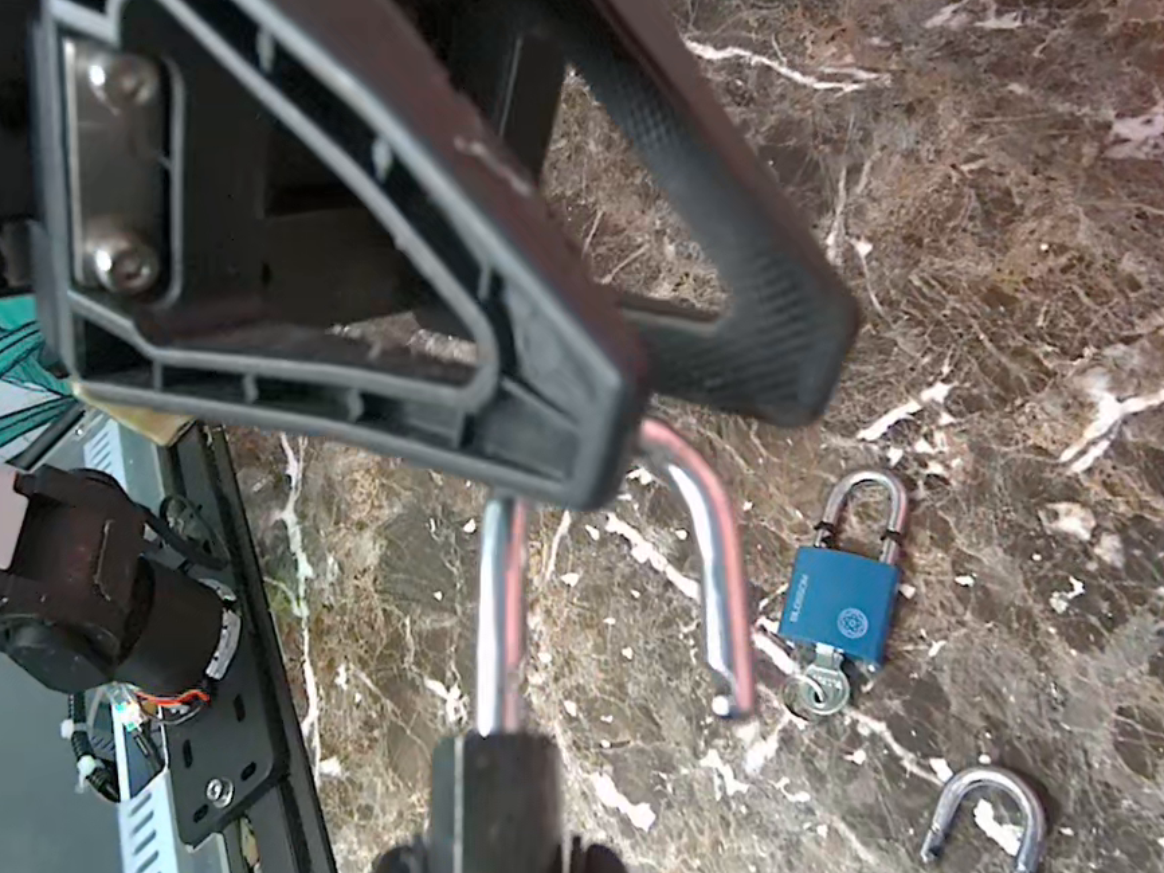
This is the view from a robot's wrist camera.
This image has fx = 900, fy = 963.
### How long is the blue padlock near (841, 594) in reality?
0.092 metres

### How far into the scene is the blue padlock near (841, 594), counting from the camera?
0.338 metres

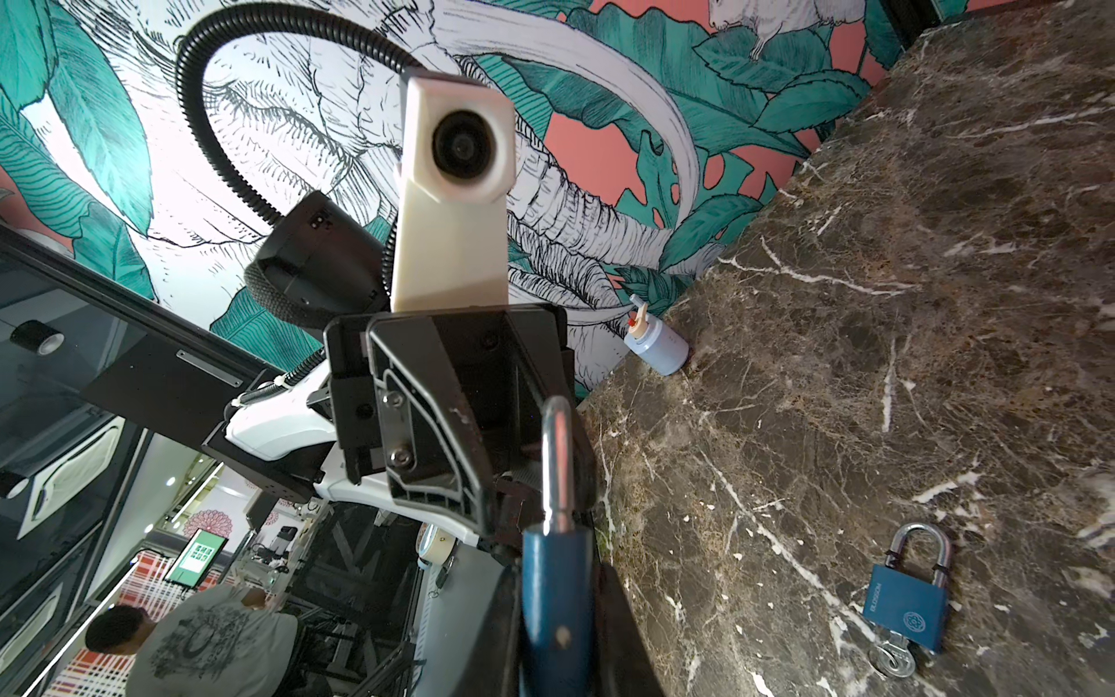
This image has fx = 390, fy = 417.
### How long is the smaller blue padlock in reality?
0.071 metres

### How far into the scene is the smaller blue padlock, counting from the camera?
0.247 metres

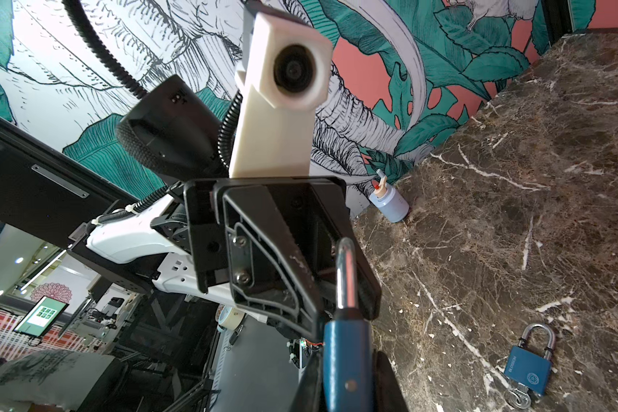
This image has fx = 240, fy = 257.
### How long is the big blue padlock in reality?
0.071 metres

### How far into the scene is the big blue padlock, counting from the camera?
0.272 metres

